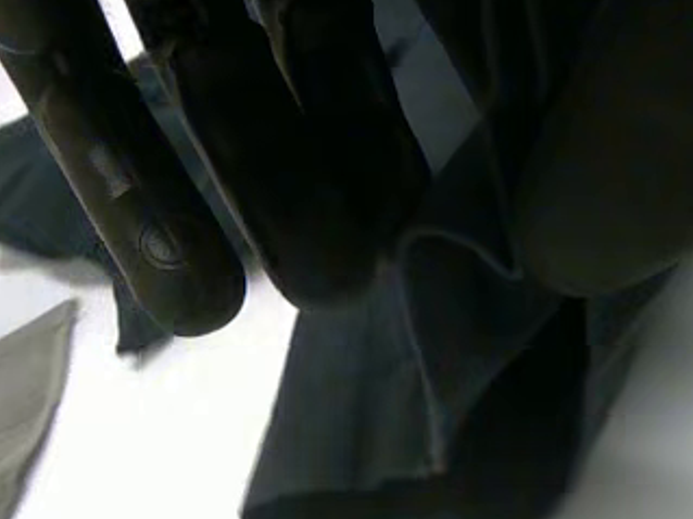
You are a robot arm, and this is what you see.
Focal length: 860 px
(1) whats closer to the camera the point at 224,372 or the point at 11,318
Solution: the point at 224,372
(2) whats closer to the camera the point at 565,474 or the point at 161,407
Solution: the point at 565,474
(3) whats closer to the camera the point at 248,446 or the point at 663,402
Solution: the point at 663,402
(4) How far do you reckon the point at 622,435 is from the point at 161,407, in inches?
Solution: Best guess: 8.0 in.
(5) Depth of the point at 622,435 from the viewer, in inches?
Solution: 9.4 in.
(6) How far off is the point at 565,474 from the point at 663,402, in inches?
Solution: roughly 1.4 in
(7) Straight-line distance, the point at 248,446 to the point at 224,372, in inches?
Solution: My estimate is 1.6 in.
